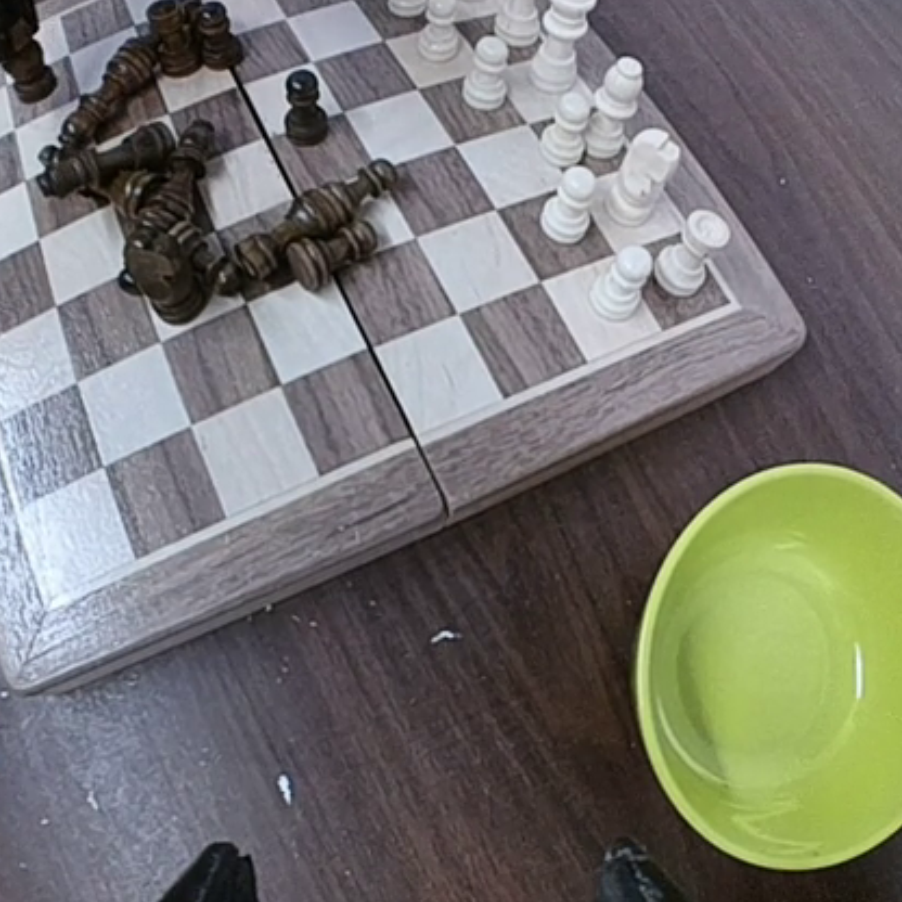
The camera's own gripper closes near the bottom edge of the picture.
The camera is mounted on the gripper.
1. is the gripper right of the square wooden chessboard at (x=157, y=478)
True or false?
true
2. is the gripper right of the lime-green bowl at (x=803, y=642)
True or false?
false
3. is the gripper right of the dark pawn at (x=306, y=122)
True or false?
true
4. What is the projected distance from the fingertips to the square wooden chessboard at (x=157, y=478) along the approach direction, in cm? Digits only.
12.8
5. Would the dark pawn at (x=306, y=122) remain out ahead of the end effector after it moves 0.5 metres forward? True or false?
false
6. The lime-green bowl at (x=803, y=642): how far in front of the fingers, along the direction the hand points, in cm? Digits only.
11.3
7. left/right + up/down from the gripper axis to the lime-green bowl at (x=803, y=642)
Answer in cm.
12.5 to the right and 4.6 down
